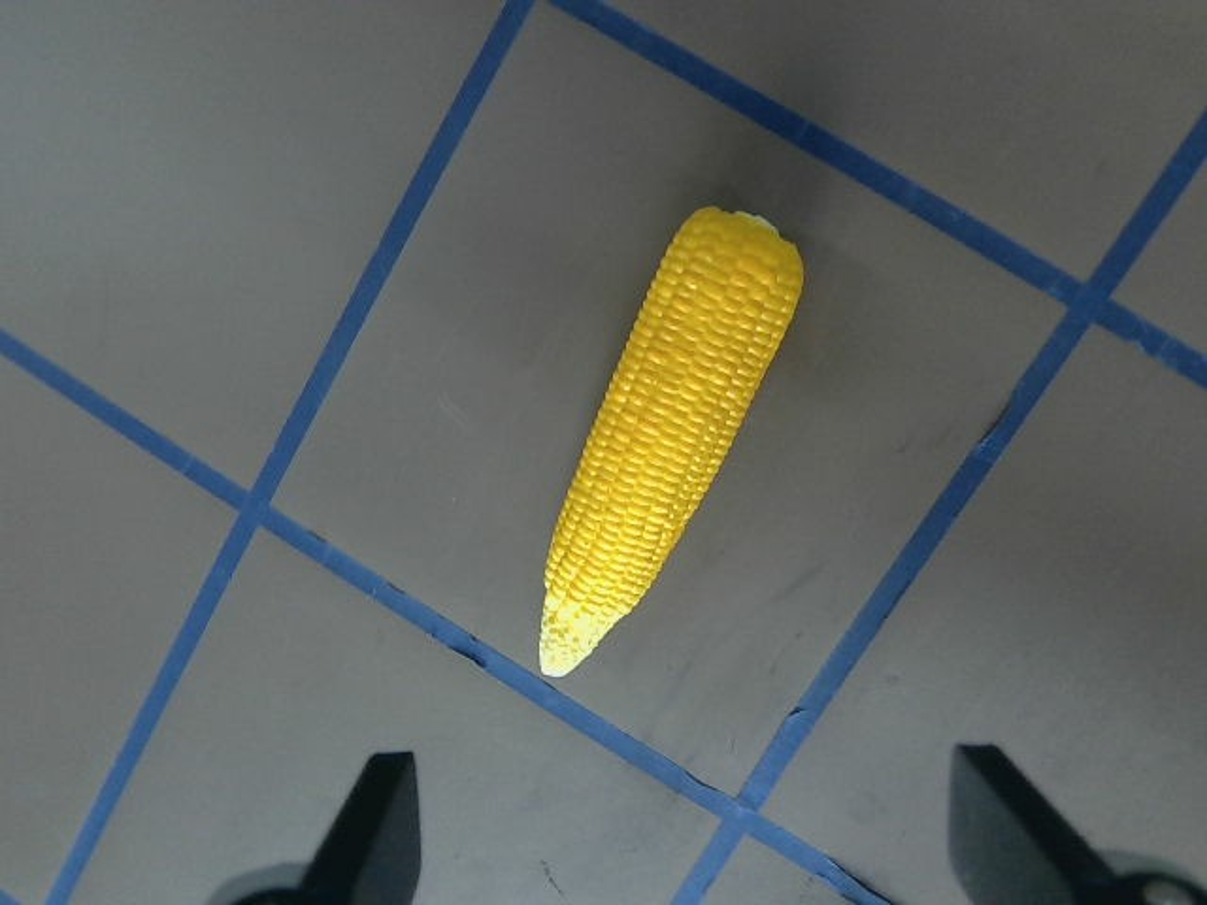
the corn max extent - 7 in
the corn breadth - 2 in
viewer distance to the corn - 12 in
